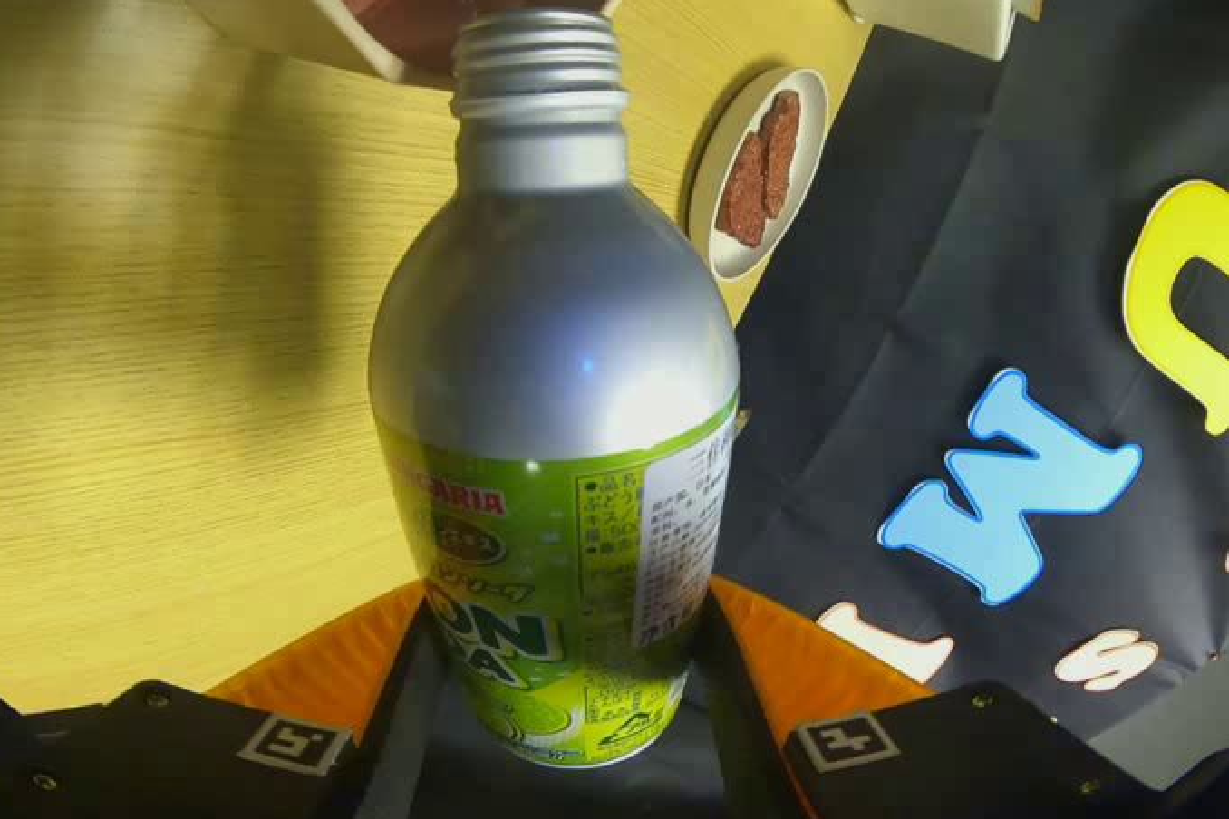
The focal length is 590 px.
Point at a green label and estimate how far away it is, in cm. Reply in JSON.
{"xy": [559, 542], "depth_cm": 8.6}
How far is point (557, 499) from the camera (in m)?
0.08
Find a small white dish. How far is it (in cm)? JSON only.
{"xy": [736, 258], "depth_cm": 50.0}
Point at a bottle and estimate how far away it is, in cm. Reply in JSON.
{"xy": [551, 339], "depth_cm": 7.6}
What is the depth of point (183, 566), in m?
0.24
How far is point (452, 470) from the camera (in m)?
0.08
